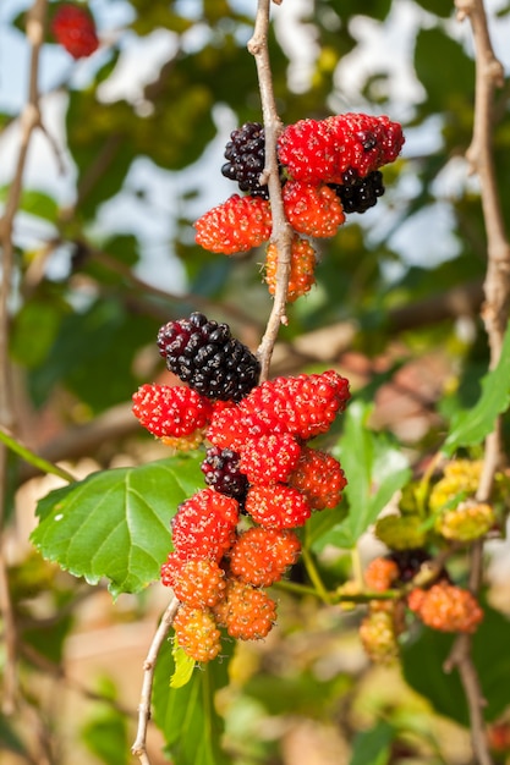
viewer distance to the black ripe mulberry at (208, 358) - 33.1 centimeters
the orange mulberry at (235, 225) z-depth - 34.0 centimeters
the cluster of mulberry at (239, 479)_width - 4.6 centimeters
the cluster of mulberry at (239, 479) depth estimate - 32.9 centimeters
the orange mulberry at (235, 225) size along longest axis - 1.8 centimeters
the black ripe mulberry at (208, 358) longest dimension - 2.5 centimeters
